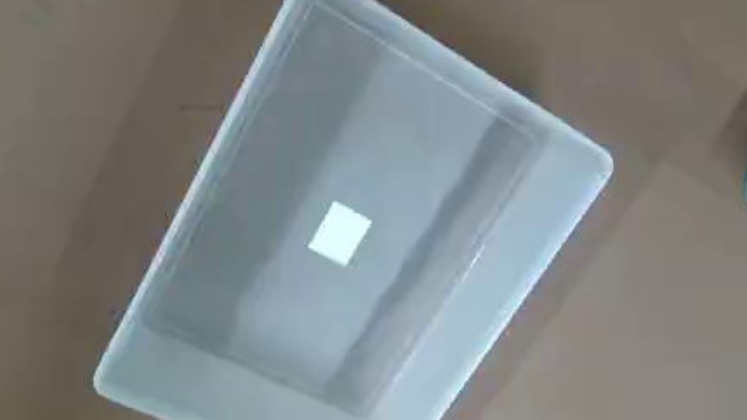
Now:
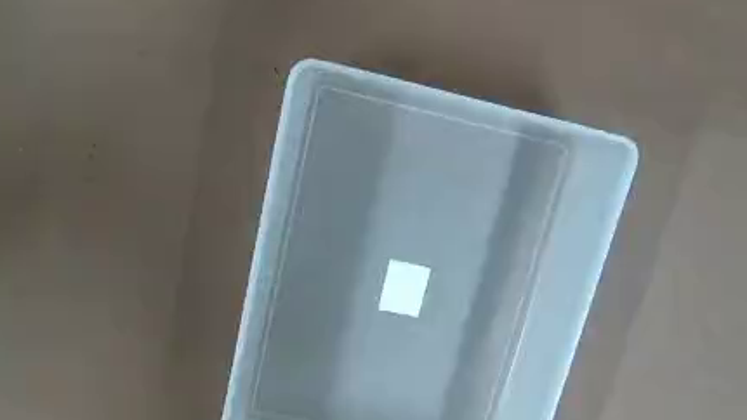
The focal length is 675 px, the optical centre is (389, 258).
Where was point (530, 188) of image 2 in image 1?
[492, 170]
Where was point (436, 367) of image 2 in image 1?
[349, 320]
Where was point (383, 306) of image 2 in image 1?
[313, 245]
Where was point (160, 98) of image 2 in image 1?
out of view
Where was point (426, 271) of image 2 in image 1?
[366, 223]
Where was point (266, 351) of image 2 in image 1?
[180, 260]
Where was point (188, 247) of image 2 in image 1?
[125, 128]
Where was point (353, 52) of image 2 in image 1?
out of view
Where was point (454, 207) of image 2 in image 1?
[413, 167]
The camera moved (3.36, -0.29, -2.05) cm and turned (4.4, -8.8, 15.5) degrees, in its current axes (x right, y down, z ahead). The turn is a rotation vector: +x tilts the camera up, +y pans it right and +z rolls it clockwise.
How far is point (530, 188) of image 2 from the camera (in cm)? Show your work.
Match in image 1: (492, 170)
Lens distortion: small
With the camera's turn undone = (492, 170) rotated by (-4.4, 8.8, -15.5) degrees = (577, 181)
Parallax in x = 577 - 530 = 47 px
Pixels from centre = 577 - 389 = 188 px
Depth = (focal length × move right - pixels from centre × move ahead) / parallax = (675 × 3.36 - 188 × (-2.05)) / 47 = (2268 - (-385.4)) / 47 = 2653.4 / 47 = 56.5 cm
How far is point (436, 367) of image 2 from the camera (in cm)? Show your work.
Match in image 1: (349, 320)
Lens distortion: small
With the camera's turn undone = (349, 320) rotated by (-4.4, 8.8, -15.5) degrees = (477, 367)
Parallax in x = 477 - 436 = 41 px
Pixels from centre = 477 - 389 = 88 px
Depth = (focal length × move right - pixels from centre × move ahead) / parallax = (675 × 3.36 - 88 × (-2.05)) / 41 = (2268 - (-180.4)) / 41 = 2448.4 / 41 = 59.7 cm
